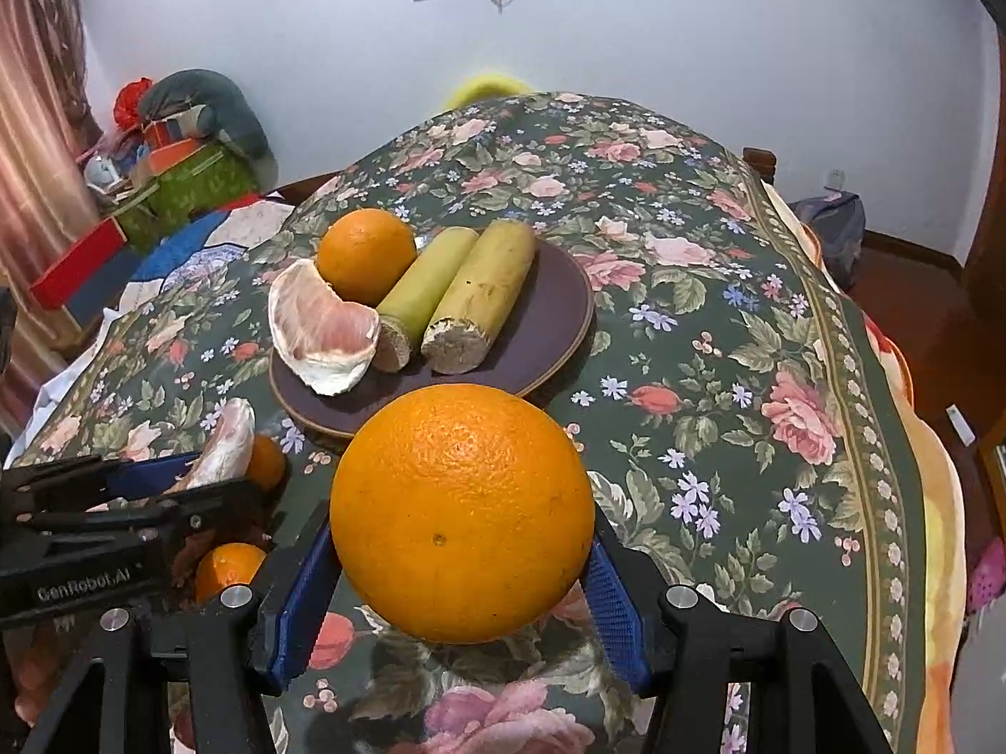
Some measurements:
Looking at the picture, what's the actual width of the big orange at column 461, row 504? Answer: 6.0 cm
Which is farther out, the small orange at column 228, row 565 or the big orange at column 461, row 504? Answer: the small orange
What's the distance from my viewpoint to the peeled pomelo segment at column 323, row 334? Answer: 22.6 cm
